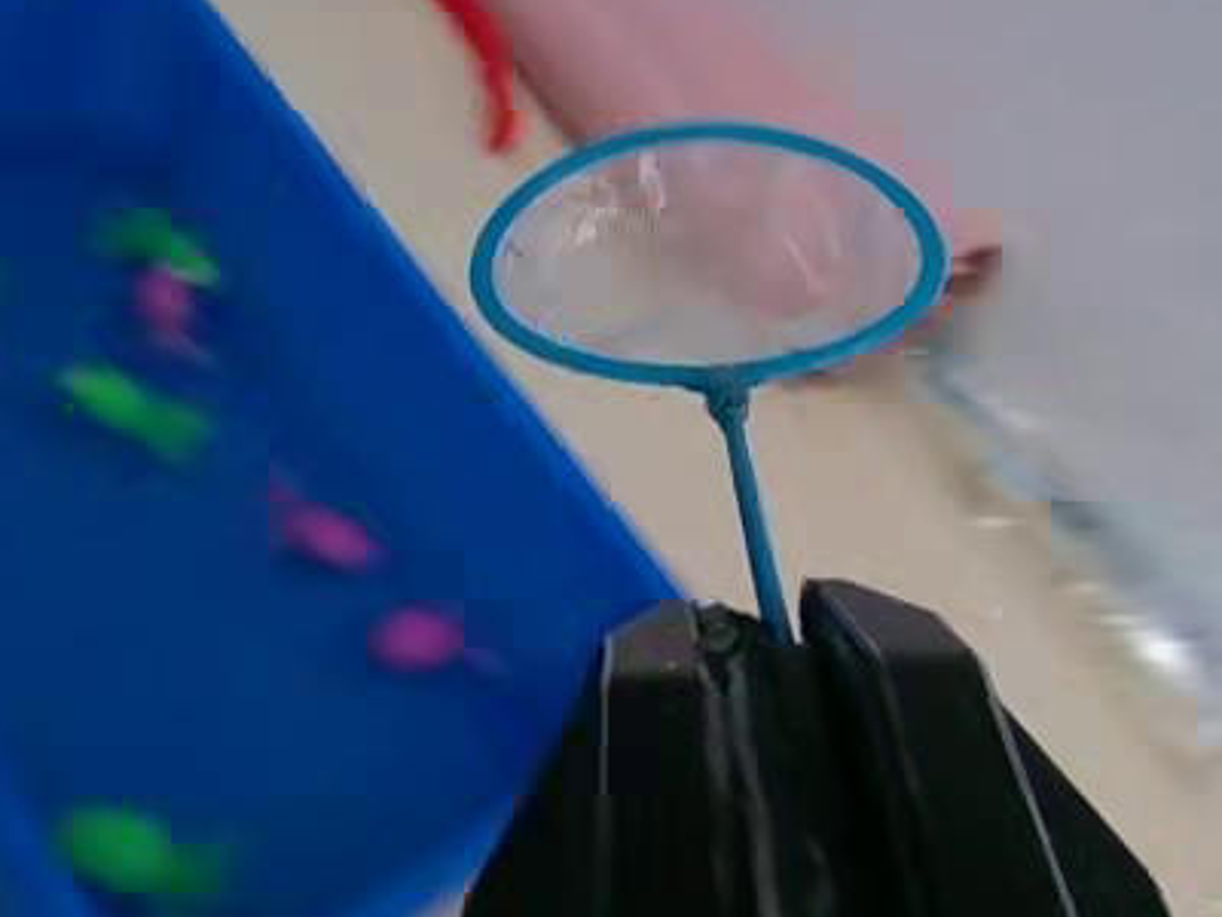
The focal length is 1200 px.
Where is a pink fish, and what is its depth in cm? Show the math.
Location: (310, 527)
Edges: (268, 503), (367, 565)
Size in the image = √((367 − 268)² + (565 − 503)²) = 117 px
True size ≈ 3.1 cm
Distance = focal length × true size ÷ size in the image = 1200 × 3.1 ÷ 117 = 31.8 cm
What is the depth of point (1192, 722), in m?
0.565
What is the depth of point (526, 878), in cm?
6.5
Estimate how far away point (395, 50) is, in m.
0.538
